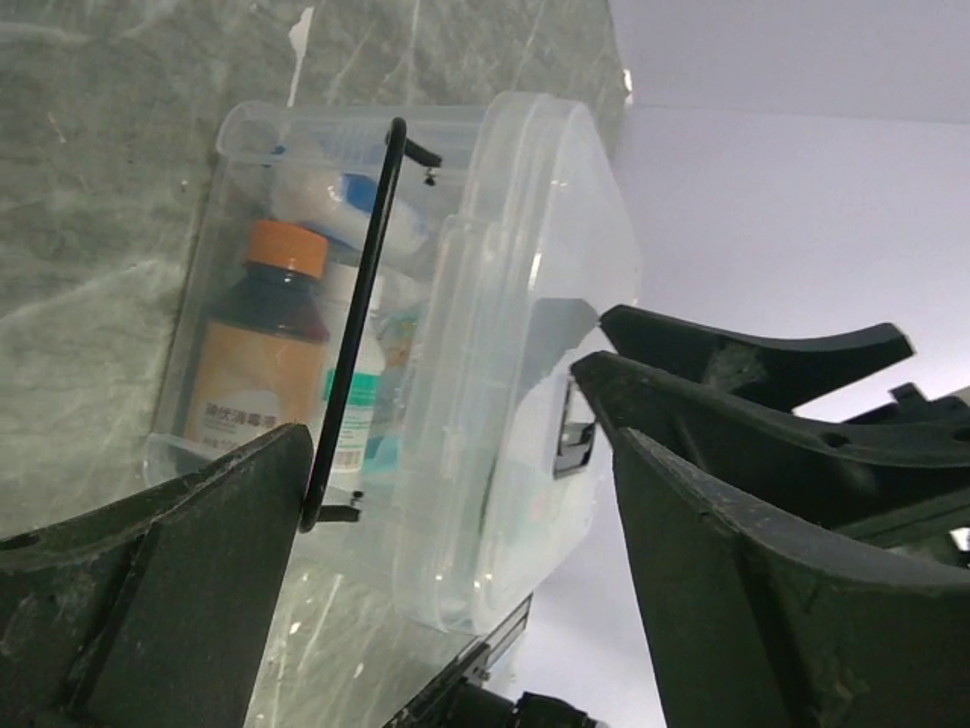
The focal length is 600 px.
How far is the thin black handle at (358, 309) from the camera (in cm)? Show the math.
Real size ≈ 10.7 cm
Endpoints: (307, 531), (402, 118)
Size in pixels = √((402 - 307)² + (531 - 118)²) = 424 px
Depth = focal length × real size / size in pixels = 600 × 10.7 / 424 = 15.1 cm
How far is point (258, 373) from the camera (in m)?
0.209
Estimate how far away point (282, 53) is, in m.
0.237
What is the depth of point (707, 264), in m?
0.812
